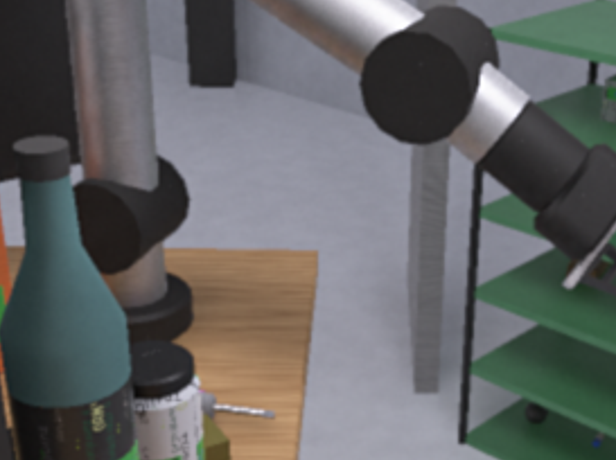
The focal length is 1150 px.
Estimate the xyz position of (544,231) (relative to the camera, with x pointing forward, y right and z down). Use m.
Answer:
(0.881, 0.183, 0.001)

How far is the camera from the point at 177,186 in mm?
1072

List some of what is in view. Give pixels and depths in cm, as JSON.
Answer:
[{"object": "jar", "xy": [168, 434], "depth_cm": 77.7}, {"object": "bottle", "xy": [71, 395], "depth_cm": 68.9}]

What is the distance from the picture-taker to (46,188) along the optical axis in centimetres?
66.3

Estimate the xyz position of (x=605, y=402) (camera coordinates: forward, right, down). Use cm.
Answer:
(186.3, 49.3, 28.6)

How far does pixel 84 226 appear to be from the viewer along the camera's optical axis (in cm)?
102.9

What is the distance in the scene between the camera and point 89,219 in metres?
1.025

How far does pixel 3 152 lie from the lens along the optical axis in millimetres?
1159

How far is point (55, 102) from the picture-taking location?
117.9 centimetres

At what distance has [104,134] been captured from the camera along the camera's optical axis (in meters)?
1.003

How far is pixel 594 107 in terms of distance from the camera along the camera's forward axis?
188.5cm
